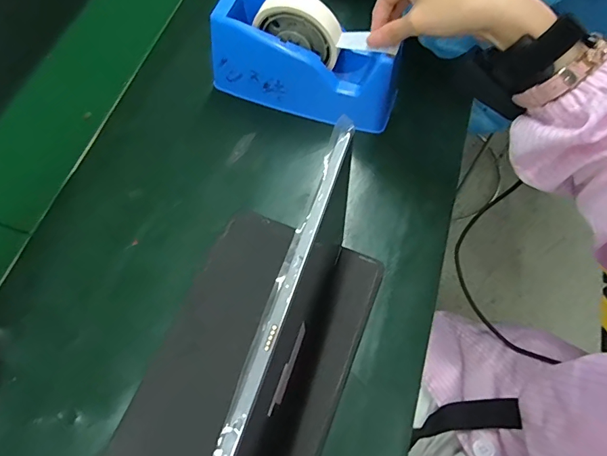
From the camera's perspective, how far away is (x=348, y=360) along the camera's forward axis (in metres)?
0.352

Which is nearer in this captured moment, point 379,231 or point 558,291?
point 379,231

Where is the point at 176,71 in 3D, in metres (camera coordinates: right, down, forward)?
(-0.150, -0.184, 0.478)

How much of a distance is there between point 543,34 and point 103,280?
0.412 m

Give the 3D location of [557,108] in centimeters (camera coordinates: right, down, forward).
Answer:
(19.0, -9.0, 31.9)

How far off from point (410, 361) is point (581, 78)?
0.251 meters

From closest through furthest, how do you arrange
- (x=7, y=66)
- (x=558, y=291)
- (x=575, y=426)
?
1. (x=575, y=426)
2. (x=7, y=66)
3. (x=558, y=291)

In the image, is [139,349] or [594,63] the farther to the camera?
[139,349]

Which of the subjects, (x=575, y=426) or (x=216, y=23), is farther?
(x=216, y=23)

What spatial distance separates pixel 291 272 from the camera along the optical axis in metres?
0.208

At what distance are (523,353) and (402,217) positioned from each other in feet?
0.685

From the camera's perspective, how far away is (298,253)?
0.211 m

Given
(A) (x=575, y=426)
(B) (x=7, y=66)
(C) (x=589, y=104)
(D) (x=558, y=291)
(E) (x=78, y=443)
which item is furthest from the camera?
(D) (x=558, y=291)

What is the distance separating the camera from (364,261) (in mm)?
385

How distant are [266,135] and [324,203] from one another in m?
0.251

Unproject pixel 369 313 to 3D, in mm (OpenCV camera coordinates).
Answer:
(59, 77, 379)

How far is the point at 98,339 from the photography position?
1.186 feet

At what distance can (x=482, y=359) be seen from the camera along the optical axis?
48.3 centimetres

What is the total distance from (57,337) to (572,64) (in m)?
0.467

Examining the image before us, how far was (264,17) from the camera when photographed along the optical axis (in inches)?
15.46

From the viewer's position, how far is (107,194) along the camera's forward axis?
0.416m

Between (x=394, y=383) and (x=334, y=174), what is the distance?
20.8 cm

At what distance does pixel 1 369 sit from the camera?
34.6cm
